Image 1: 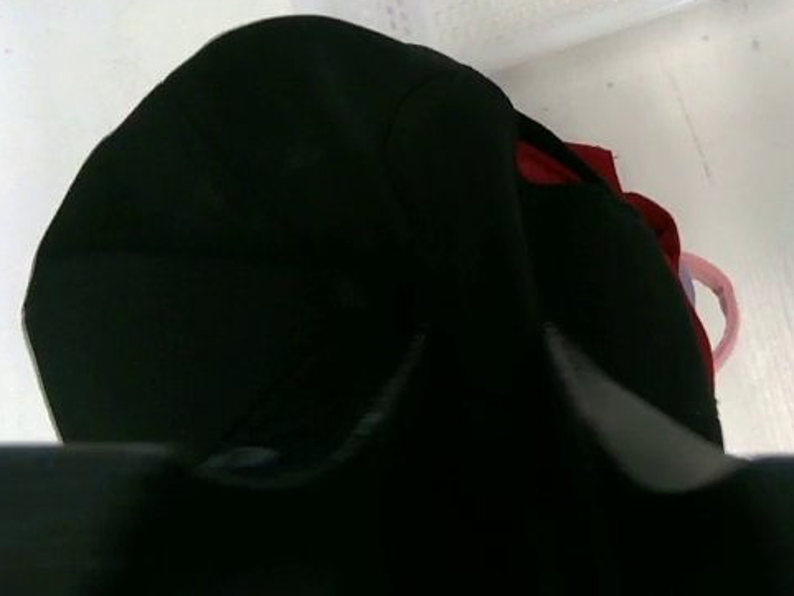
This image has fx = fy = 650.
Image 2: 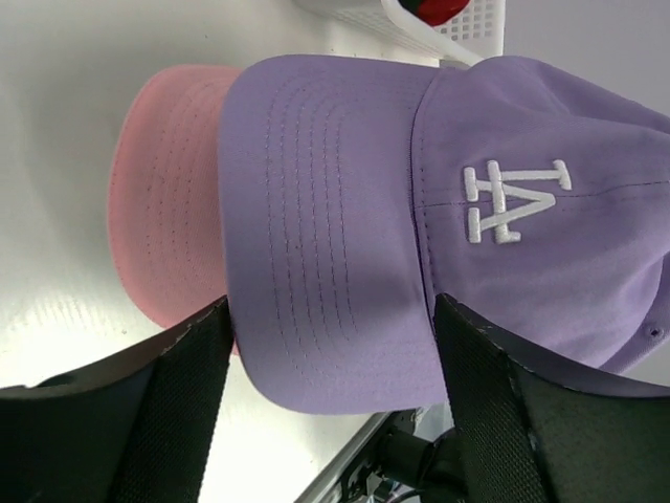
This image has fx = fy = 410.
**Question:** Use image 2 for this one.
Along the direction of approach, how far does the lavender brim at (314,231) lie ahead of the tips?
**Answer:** 1.1 cm

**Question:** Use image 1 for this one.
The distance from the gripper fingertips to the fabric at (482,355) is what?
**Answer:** 1.3 cm

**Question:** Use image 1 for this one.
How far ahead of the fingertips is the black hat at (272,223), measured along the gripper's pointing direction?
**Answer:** 2.1 cm

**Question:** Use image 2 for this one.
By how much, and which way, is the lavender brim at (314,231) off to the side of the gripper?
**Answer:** left: 0.5 cm

